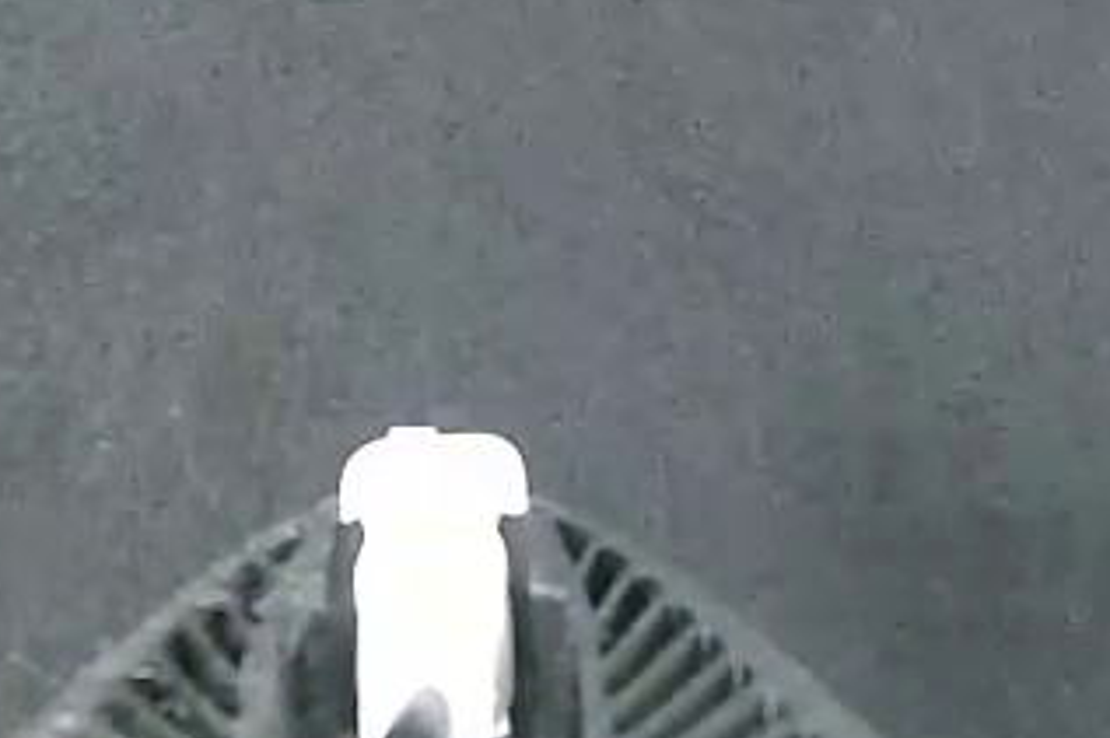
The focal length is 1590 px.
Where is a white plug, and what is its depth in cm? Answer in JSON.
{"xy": [432, 494], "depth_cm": 12.7}
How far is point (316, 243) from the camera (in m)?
0.23
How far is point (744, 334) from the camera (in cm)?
22.4
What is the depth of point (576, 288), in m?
0.23
